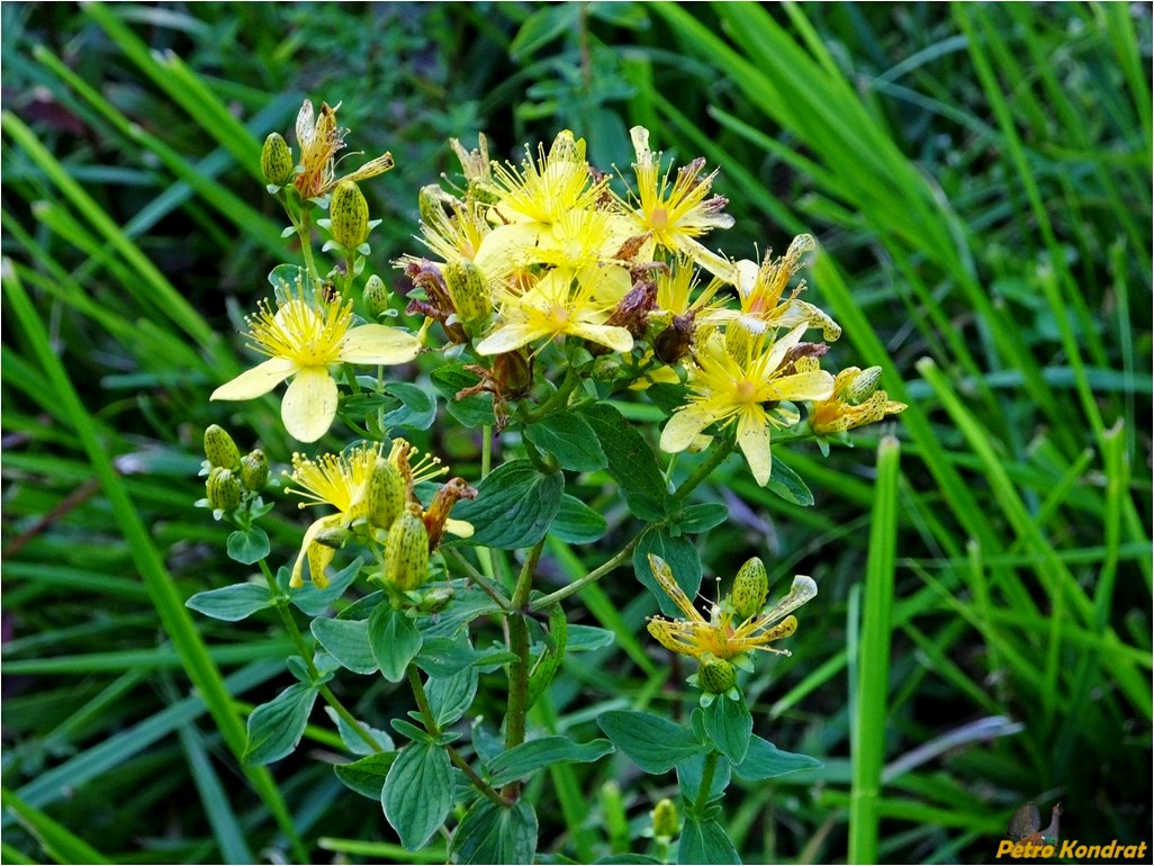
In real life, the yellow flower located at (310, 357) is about 24 millimeters long.
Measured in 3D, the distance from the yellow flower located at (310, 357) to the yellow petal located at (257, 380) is 7 millimeters.
